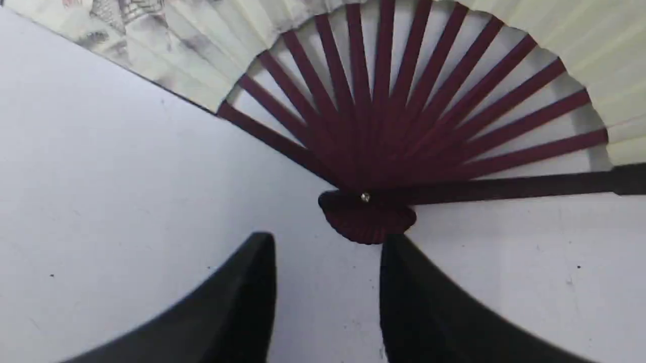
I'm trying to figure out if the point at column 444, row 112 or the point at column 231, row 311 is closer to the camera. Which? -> point at column 231, row 311
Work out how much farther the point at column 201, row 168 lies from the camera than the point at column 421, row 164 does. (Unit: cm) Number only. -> 4.7
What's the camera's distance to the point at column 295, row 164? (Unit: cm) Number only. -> 26.7
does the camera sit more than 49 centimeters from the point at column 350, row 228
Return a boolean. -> false
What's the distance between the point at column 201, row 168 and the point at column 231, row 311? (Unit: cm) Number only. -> 21.6
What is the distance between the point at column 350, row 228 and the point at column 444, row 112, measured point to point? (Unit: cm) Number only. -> 7.9
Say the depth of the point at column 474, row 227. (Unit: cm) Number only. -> 23.7
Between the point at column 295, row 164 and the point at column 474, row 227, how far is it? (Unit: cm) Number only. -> 10.5
